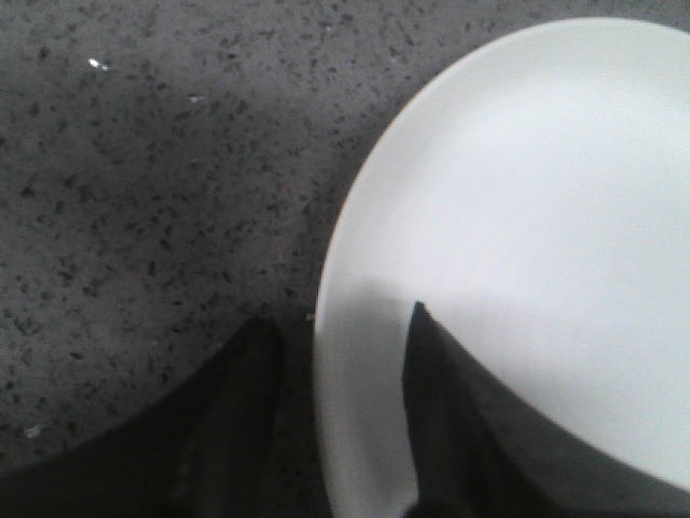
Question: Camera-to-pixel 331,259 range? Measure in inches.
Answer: 4.8 inches

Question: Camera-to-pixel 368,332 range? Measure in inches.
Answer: 5.2 inches

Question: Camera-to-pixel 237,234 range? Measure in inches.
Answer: 5.4 inches

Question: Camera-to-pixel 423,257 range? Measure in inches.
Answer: 5.7 inches

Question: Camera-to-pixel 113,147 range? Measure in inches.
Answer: 5.3 inches

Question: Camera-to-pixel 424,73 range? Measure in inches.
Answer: 6.2 inches

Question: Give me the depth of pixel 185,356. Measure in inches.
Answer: 5.1 inches

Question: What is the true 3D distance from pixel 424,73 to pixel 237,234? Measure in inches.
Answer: 2.9 inches

